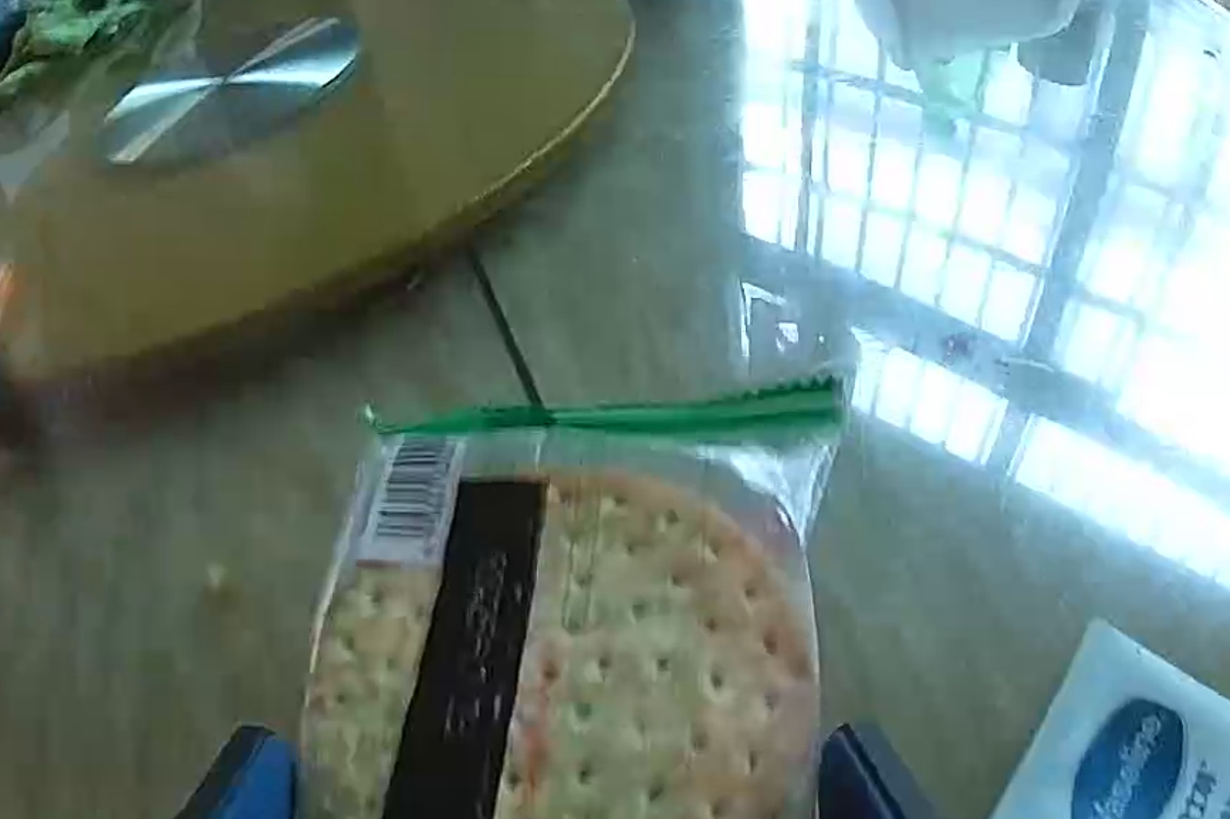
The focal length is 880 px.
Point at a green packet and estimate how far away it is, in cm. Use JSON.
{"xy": [563, 669], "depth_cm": 10.9}
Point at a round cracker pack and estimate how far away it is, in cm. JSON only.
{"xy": [666, 707], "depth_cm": 10.5}
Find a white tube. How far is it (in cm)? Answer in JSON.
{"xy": [1155, 802], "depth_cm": 11.9}
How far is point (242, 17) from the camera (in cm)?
36.3
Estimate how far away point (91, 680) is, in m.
0.18
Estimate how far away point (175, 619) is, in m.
0.19
